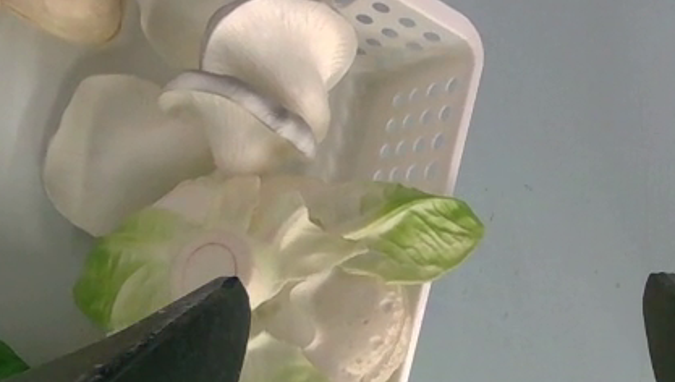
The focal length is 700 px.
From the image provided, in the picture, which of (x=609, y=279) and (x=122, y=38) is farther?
(x=609, y=279)

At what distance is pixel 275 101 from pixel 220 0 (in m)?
0.050

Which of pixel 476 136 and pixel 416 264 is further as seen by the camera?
pixel 476 136

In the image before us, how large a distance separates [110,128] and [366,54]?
13.1 centimetres

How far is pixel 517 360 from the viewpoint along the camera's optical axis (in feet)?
1.419

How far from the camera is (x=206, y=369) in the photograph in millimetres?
128

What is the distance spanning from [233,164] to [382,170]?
0.330 feet

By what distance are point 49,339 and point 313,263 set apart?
136 mm

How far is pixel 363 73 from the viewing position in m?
0.391

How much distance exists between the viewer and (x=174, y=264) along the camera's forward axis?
25.4 centimetres

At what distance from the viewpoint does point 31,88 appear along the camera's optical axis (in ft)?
1.049

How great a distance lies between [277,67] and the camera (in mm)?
284

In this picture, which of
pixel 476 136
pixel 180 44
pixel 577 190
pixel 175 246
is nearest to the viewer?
pixel 175 246

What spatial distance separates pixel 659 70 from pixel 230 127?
0.383 metres

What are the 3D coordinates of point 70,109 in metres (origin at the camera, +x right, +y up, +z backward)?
(-0.111, 0.035, -0.316)

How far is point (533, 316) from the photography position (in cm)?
44.1

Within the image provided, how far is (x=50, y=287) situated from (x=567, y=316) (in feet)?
1.022

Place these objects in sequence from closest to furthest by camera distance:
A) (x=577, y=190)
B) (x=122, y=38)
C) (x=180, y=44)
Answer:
(x=180, y=44)
(x=122, y=38)
(x=577, y=190)

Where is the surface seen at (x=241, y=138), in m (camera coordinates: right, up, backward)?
(-0.035, 0.020, -0.280)

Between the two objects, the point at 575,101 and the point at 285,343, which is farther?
the point at 575,101

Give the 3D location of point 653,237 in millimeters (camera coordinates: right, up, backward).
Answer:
(240, -35, -499)

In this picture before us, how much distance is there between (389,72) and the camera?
1.253ft

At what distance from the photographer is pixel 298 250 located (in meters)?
0.246
